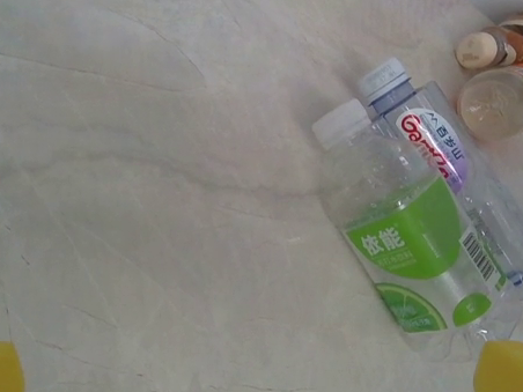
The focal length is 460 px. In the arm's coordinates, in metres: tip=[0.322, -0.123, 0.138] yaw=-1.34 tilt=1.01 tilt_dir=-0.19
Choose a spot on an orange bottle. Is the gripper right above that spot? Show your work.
Orange bottle: pixel (511, 100)
Spot straight below the gripper: (89, 383)
Offset right in the picture ≈ 0.286 m
Offset up in the picture ≈ 0.210 m
Picture right, in the arm's axes = (cos(yaw), sin(yaw)) = (cos(-1.34), sin(-1.34)) = (0.229, -0.973)
Picture up, in the arm's axes = (-sin(yaw), cos(yaw)) = (0.973, 0.229)
Move = offset right × picture right + offset up × picture up = 0.286 × (0.229, -0.973) + 0.210 × (0.973, 0.229) = (0.270, -0.230) m
Target = tip + move = (0.322, -0.123) + (0.270, -0.230) = (0.592, -0.353) m
Length of the move = √(0.270² + (-0.230)²) = 0.355 m
Lined up (within 0.02 m)? 0.355 ≥ 0.02, so no
